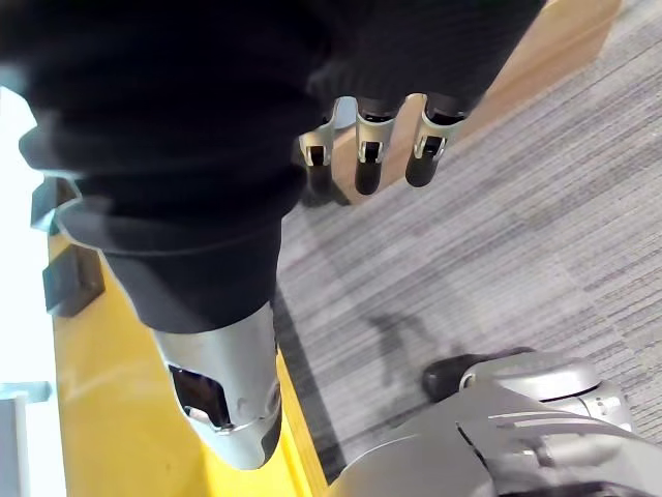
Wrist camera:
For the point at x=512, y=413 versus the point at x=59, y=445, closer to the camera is the point at x=512, y=413.
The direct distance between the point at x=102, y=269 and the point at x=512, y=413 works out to 73 cm.
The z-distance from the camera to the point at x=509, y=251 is 55 cm.
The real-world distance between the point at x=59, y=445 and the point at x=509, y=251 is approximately 90 cm.
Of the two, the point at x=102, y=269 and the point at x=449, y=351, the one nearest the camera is the point at x=449, y=351.
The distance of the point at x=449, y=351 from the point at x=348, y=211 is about 35 cm.
